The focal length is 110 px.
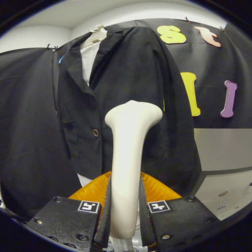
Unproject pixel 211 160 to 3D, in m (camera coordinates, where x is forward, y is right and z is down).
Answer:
(0.211, 0.216, 0.099)

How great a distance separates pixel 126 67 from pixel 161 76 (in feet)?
0.322

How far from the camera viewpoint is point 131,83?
0.264 meters

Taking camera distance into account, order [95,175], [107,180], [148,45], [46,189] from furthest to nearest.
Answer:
[46,189]
[95,175]
[148,45]
[107,180]

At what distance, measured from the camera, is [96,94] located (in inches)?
11.90

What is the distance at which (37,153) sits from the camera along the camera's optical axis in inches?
28.64

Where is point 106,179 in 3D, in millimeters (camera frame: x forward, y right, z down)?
(117, -23, 71)

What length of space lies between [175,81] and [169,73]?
1.09 inches

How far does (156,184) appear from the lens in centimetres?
10.1

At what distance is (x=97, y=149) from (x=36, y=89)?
920mm

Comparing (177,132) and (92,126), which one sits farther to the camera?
(92,126)

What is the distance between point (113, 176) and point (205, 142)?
33.5 cm

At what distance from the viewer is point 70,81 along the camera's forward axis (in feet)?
1.068

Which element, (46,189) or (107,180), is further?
(46,189)

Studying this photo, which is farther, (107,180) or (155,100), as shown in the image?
(155,100)

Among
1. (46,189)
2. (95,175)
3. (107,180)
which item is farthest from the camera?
(46,189)

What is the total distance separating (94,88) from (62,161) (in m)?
0.985

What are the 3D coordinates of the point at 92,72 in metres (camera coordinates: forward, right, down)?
(0.286, -0.097, -0.181)

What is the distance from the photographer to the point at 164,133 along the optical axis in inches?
10.20

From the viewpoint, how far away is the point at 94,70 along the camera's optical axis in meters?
0.283

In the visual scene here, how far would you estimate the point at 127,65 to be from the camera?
25.8 centimetres

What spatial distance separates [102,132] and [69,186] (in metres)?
1.210

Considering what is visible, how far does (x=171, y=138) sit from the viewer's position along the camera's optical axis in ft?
0.886
